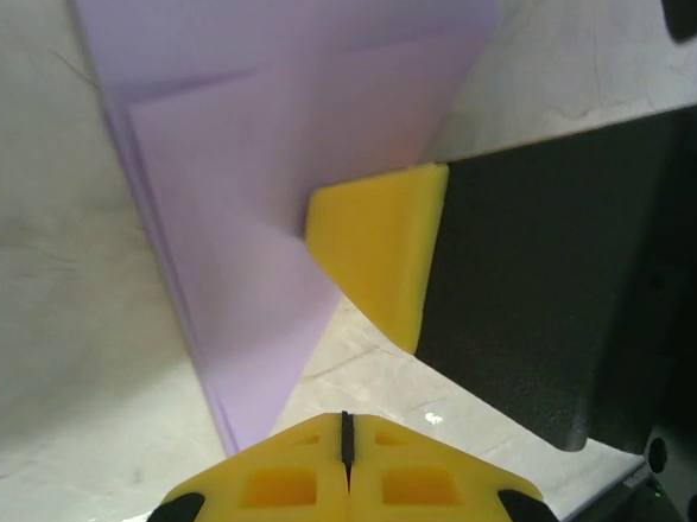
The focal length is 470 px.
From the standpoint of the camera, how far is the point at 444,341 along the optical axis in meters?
0.082

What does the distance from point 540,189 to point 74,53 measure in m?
0.078

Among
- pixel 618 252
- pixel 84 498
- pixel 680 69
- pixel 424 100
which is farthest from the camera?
pixel 680 69

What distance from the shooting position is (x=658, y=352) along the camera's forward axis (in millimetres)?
78

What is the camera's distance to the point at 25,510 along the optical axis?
9.3 centimetres

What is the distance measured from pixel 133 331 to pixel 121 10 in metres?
0.060

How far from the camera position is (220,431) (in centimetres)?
11.6

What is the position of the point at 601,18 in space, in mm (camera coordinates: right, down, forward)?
(86, -83, 159)

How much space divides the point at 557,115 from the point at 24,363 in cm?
16.7

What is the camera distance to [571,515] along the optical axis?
0.993ft

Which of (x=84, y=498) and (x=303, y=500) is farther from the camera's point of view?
(x=84, y=498)

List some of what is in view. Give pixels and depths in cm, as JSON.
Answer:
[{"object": "lavender paper", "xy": [268, 193], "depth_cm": 10.4}]

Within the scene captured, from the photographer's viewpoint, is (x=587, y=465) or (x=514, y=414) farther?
(x=587, y=465)

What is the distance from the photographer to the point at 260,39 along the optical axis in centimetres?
9.3

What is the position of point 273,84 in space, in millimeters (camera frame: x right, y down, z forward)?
(-16, -37, 97)

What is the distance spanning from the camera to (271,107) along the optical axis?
0.099 metres

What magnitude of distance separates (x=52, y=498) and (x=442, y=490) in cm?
8.1

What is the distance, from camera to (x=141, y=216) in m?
0.090
